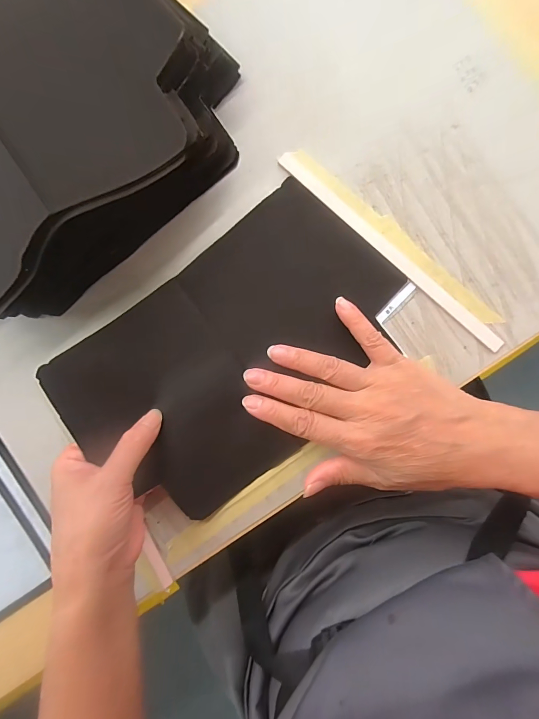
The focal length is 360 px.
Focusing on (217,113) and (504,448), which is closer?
(504,448)

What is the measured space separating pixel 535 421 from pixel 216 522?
0.810 feet

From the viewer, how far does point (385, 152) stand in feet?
0.893

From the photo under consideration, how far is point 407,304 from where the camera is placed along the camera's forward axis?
0.274 m

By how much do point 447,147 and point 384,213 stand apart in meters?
0.064

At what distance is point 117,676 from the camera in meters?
0.232

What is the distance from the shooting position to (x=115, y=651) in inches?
9.17

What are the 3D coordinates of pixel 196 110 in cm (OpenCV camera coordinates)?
(-5.4, -18.6, 26.6)

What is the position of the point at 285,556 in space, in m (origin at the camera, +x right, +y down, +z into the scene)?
(0.017, 0.205, 0.370)

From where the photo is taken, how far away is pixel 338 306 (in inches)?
10.65

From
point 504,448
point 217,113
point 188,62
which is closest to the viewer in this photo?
point 504,448

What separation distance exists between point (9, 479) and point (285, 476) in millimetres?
252

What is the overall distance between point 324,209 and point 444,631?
0.944 ft

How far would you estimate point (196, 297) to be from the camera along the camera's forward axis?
0.295 meters

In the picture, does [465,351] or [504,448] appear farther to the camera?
[465,351]

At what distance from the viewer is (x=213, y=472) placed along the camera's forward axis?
294mm

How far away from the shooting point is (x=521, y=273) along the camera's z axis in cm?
26.1

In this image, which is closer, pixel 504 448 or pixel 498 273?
pixel 504 448

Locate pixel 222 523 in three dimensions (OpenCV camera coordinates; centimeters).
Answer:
(-4.0, 13.7, 29.8)

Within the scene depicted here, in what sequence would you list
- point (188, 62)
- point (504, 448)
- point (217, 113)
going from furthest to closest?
point (217, 113) > point (188, 62) > point (504, 448)

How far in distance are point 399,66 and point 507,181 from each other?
0.388 feet

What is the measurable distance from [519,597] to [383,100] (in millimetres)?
340

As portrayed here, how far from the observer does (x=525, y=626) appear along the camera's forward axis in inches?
7.21
